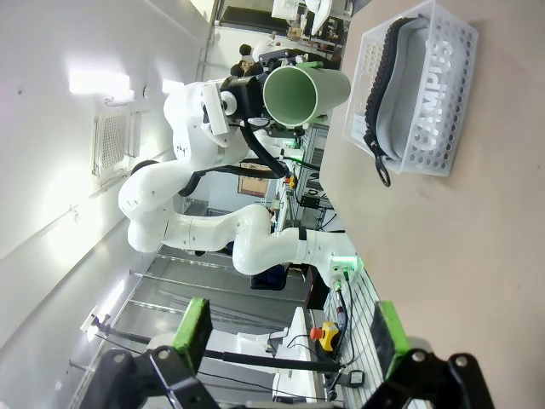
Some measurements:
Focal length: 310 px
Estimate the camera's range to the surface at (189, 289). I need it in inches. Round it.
Its depth is about 140 inches.
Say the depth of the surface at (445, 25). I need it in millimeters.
It's about 268 millimeters away.
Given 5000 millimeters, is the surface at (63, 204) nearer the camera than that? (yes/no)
Yes.
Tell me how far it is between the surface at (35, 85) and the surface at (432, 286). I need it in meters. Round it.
I'd say 2.58 meters.
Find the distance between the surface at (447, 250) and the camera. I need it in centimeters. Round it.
36 centimeters or so.
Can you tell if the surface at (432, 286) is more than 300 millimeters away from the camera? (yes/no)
Yes.
